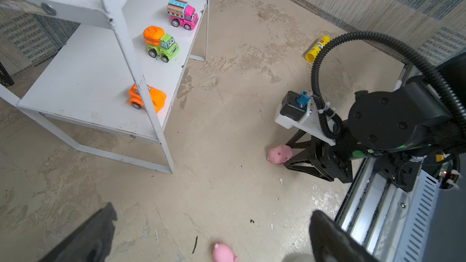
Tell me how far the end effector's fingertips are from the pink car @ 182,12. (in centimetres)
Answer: 30.9
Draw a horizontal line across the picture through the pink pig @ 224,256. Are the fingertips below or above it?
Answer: above
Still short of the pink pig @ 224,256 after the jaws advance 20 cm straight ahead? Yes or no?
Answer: no
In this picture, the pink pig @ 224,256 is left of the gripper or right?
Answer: right
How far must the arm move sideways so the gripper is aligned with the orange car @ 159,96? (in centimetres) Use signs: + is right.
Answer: -6.7
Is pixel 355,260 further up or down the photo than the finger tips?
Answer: down
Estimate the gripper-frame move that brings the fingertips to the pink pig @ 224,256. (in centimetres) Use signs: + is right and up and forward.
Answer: (2.2, -25.0, 12.1)
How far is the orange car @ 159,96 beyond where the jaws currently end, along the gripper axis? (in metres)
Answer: 0.182
